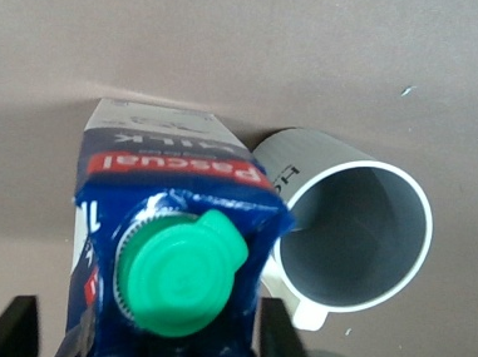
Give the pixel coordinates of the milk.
(149,209)
